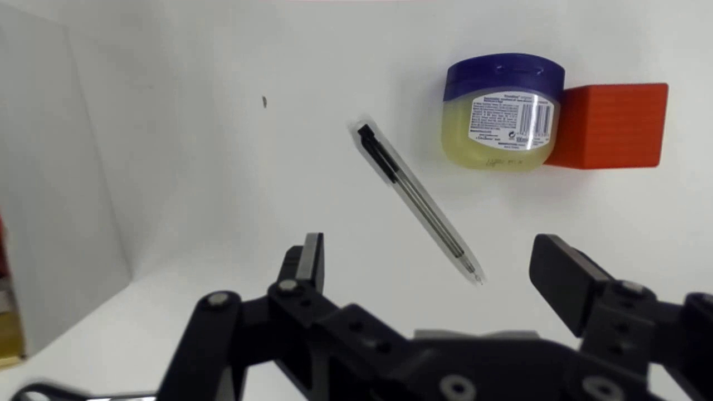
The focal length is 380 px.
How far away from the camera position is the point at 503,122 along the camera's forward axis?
8.99 inches

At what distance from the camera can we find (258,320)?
0.108m

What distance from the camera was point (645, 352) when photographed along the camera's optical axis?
0.267 ft

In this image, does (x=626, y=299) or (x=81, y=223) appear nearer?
(x=626, y=299)

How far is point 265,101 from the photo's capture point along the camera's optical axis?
0.855 ft

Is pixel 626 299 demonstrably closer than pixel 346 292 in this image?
Yes

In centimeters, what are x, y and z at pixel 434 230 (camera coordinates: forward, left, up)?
(28.3, -6.2, -2.2)

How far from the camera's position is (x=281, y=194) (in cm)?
27.2

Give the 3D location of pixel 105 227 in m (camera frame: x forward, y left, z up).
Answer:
(0.254, 0.163, -0.018)

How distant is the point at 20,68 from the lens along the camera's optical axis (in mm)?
195

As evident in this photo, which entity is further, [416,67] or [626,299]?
[416,67]

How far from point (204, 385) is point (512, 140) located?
212 mm

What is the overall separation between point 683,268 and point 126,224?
42.3 cm

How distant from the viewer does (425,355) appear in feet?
0.260

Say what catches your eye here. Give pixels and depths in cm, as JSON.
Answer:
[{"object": "white box", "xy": [50, 167], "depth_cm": 20.6}, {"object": "red cube", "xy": [624, 127], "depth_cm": 22.6}, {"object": "blue lid", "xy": [505, 74], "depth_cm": 22.3}]

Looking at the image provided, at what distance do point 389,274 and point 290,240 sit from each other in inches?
3.10

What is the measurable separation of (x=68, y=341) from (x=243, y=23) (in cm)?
26.3

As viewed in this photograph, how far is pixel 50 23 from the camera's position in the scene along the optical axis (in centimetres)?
23.0
